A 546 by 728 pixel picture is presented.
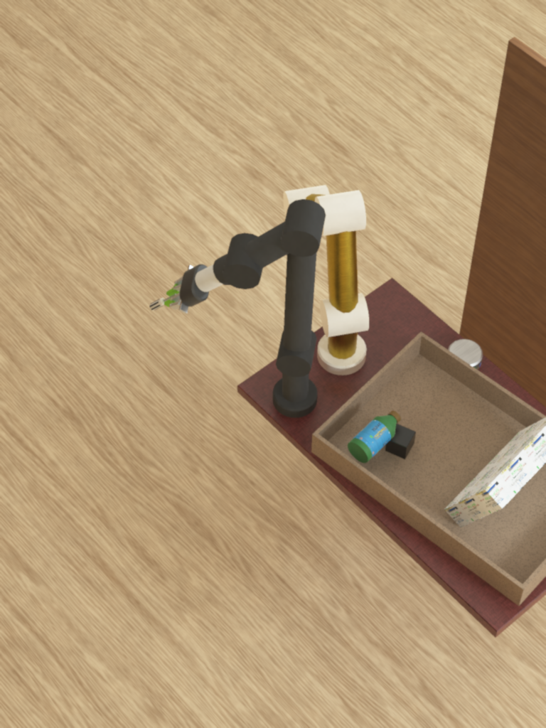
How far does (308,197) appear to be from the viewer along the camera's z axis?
3.594 m

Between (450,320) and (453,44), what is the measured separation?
1235 mm

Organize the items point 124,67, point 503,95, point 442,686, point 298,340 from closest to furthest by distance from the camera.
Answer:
point 298,340
point 503,95
point 442,686
point 124,67

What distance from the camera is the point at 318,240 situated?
3197mm

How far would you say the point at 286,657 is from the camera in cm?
409.6

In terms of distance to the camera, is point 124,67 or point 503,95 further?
point 124,67

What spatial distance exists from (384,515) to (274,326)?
130.8cm

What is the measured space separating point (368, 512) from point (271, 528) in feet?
2.641

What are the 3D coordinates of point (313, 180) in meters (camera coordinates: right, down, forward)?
(0.134, -0.601, 5.107)

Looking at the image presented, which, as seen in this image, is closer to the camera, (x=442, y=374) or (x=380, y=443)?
(x=380, y=443)

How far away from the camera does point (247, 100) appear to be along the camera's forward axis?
532.4 cm

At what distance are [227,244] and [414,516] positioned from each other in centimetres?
168.2

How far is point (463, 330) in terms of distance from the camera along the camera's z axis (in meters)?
4.492

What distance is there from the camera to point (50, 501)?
4.374 m

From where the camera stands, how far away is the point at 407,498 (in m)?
3.570

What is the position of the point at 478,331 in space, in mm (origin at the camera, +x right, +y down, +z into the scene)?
(583, -92, 4429)

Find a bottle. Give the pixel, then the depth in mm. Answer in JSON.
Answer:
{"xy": [373, 436], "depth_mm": 3543}

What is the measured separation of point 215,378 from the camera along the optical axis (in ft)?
15.190
